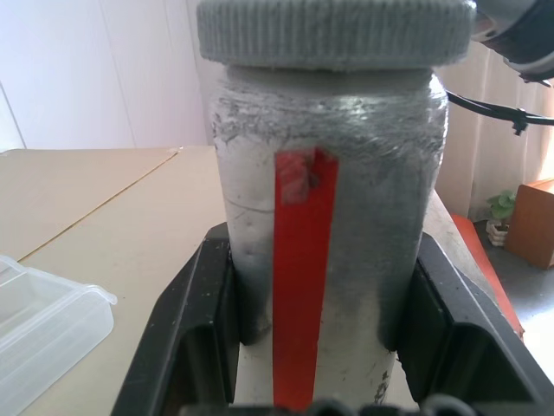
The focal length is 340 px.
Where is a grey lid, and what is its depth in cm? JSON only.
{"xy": [351, 35], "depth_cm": 5.2}
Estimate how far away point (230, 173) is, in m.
0.063
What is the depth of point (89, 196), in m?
0.453
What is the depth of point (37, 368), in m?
0.178
